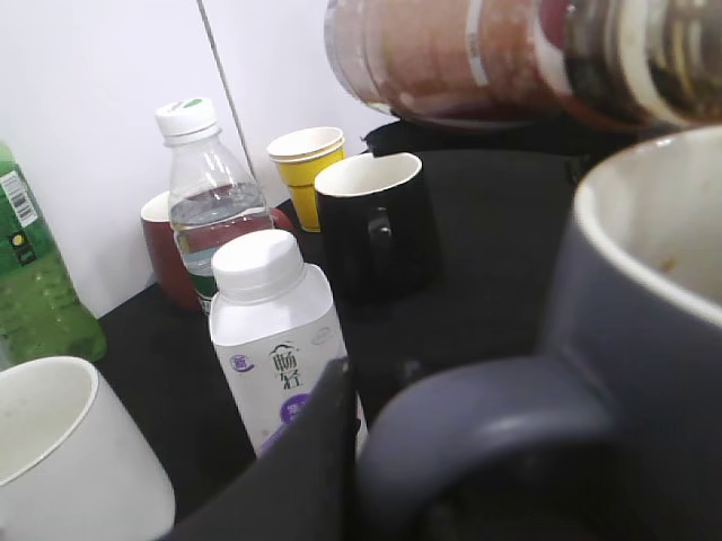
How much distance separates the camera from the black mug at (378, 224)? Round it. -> approx. 0.35 m
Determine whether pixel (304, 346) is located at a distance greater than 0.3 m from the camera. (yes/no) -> no
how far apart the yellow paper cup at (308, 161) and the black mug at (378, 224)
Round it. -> approx. 0.14 m
